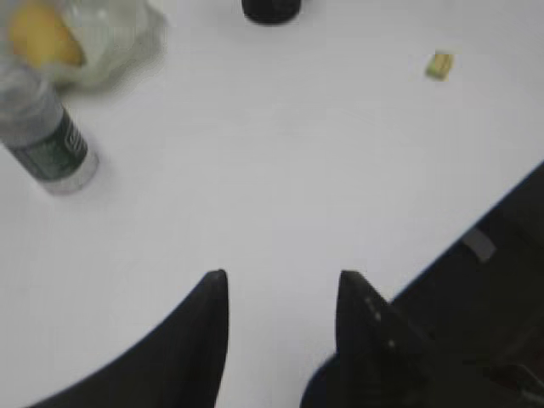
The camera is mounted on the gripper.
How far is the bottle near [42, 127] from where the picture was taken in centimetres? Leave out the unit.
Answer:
34.8
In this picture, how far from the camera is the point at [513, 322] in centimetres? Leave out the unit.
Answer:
98.6
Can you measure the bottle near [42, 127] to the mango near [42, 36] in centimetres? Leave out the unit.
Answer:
18.2
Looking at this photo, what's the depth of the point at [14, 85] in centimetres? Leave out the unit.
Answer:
32.7
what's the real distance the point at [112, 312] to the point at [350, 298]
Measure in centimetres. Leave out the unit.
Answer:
30.3
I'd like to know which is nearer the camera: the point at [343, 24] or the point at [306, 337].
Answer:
point at [306, 337]
